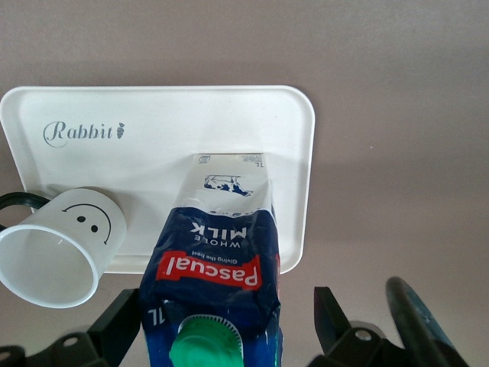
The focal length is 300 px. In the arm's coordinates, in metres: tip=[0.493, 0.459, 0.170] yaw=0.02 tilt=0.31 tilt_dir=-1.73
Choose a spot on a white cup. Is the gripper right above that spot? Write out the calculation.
White cup: pixel (56, 254)
Where the gripper would land: (226, 292)
Offset right in the image ~ -0.194 m
Offset up in the image ~ -0.068 m (measured in the arm's xy plane; from this camera angle, the point appears above the landing spot)
Image right, in the arm's axes = (cos(yaw), sin(yaw)) = (cos(0.02), sin(0.02)) = (1.000, 0.020)
Image up, in the arm's axes = (-sin(yaw), cos(yaw)) = (-0.020, 1.000)
Move = offset right * image right + offset up * image up = -0.194 * (1.000, 0.020) + (-0.068) * (-0.020, 1.000) = (-0.193, -0.072) m
Goal = tip + move = (0.493, 0.459) + (-0.193, -0.072) = (0.300, 0.387) m
Distance to move = sqrt((-0.193)**2 + (-0.072)**2) = 0.206 m
Lined up (within 0.02 m)? 0.206 >= 0.02, so no
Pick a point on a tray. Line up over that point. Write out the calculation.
Tray: pixel (124, 141)
Where the gripper would land: (226, 292)
Offset right in the image ~ -0.120 m
Offset up in the image ~ 0.040 m
Image right, in the arm's axes = (cos(yaw), sin(yaw)) = (cos(0.02), sin(0.02)) = (1.000, 0.020)
Image up, in the arm's axes = (-sin(yaw), cos(yaw)) = (-0.020, 1.000)
Move = offset right * image right + offset up * image up = -0.120 * (1.000, 0.020) + 0.040 * (-0.020, 1.000) = (-0.121, 0.038) m
Goal = tip + move = (0.493, 0.459) + (-0.121, 0.038) = (0.372, 0.497) m
Distance to move = sqrt((-0.121)**2 + 0.038**2) = 0.127 m
Lined up before moving (within 0.02 m)? 0.127 >= 0.02, so no
